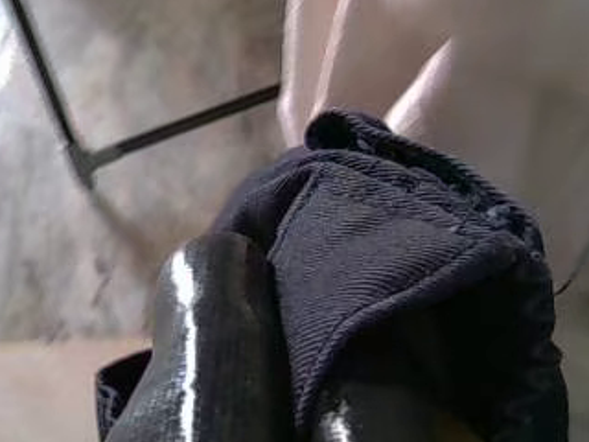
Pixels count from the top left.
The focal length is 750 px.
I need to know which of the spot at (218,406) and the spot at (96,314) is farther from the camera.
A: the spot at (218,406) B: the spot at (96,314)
B

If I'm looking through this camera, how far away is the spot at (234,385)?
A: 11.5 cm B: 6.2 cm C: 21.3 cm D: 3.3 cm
B

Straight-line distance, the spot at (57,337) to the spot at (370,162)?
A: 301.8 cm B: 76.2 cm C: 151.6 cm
B

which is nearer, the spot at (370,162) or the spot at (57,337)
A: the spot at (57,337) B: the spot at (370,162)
B

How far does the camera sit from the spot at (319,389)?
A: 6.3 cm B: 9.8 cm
A

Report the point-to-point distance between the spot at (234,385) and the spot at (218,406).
0.3 cm

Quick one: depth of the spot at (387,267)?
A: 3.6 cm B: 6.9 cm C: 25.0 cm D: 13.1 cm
B

